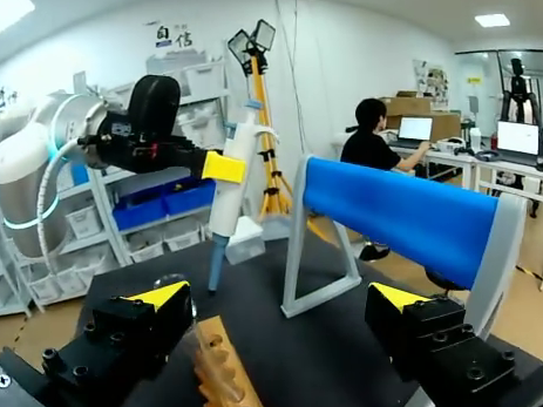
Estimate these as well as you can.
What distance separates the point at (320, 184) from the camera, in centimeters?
31.6 cm.
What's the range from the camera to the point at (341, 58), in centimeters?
263.5 cm.
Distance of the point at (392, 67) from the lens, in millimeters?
2987 mm.
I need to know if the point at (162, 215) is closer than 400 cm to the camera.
Yes.
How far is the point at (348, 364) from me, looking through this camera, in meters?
0.289 m.
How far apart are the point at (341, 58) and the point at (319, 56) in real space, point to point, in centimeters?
35.1 cm.
